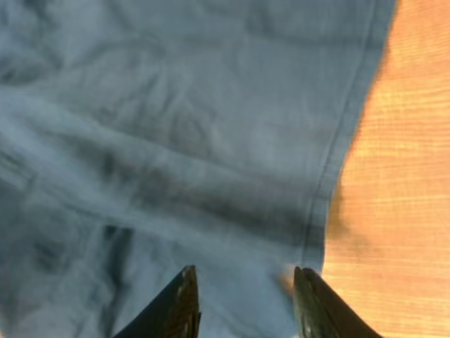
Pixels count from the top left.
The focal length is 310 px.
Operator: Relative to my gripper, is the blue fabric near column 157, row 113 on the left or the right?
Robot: left
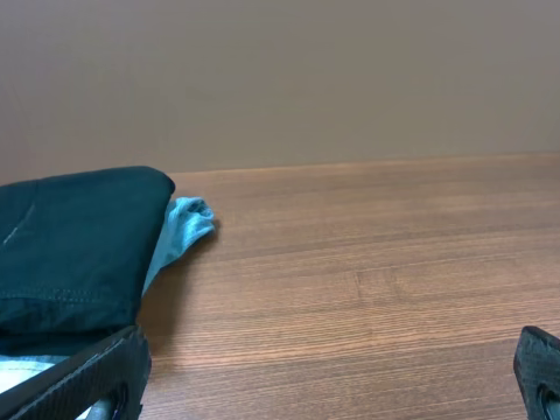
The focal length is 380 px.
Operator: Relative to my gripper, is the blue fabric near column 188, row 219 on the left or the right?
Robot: left
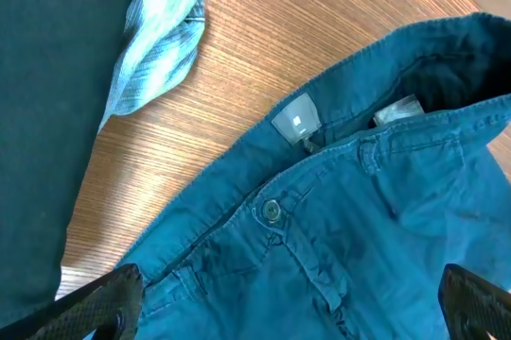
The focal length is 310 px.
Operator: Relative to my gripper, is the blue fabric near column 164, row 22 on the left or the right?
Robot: left
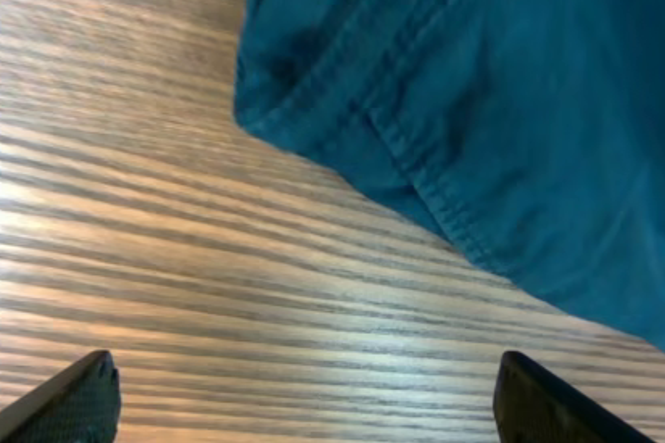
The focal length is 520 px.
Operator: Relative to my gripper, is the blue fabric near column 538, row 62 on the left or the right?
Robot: right
